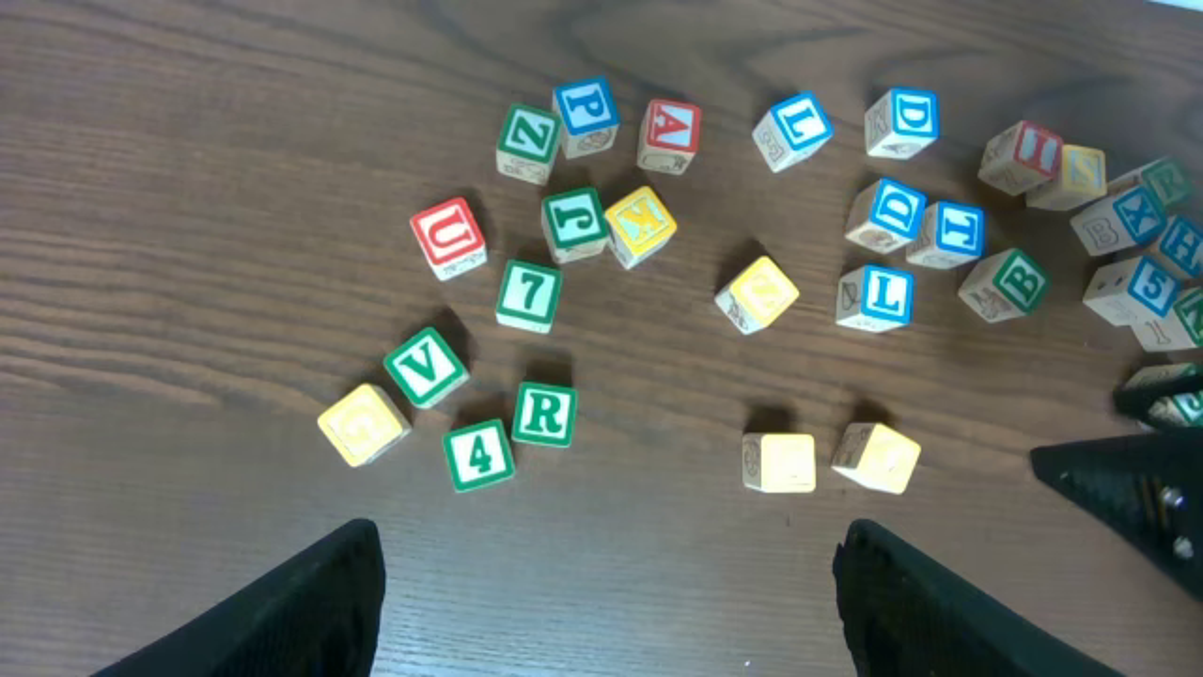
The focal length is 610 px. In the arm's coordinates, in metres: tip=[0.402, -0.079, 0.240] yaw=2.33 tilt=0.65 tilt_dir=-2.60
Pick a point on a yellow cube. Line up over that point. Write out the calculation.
Yellow cube: at (874, 459)
Spot straight below the gripper: (532, 476)
Error right in the picture ≈ 0.182 m
Error up in the picture ≈ 0.010 m
Picture right, in the arm's axes = (cos(yaw), sin(yaw)) = (cos(2.33), sin(2.33)) = (-0.688, 0.725)
Picture up, in the arm's axes = (-sin(yaw), cos(yaw)) = (-0.725, -0.688)
Move = error right * picture right + error up * picture up = 0.182 * (-0.688, 0.725) + 0.010 * (-0.725, -0.688) = (-0.132, 0.125) m
Goal = tip + move = (0.402, -0.079) + (-0.132, 0.125) = (0.270, 0.046) m
Distance to move = sqrt((-0.132)^2 + 0.125^2) = 0.182 m
Already lined up (within 0.02 m)? 0.182 >= 0.02, so no
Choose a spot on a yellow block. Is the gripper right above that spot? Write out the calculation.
Yellow block: at (762, 288)
Spot straight below the gripper: (532, 476)
Error right in the picture ≈ 0.121 m
Error up in the picture ≈ 0.103 m
Picture right, in the arm's axes = (cos(yaw), sin(yaw)) = (cos(2.33), sin(2.33)) = (-0.688, 0.725)
Picture up, in the arm's axes = (-sin(yaw), cos(yaw)) = (-0.725, -0.688)
Move = error right * picture right + error up * picture up = 0.121 * (-0.688, 0.725) + 0.103 * (-0.725, -0.688) = (-0.158, 0.017) m
Goal = tip + move = (0.402, -0.079) + (-0.158, 0.017) = (0.244, -0.062) m
Distance to move = sqrt((-0.158)^2 + 0.017^2) = 0.159 m
Lined up (within 0.02 m)? 0.159 >= 0.02, so no
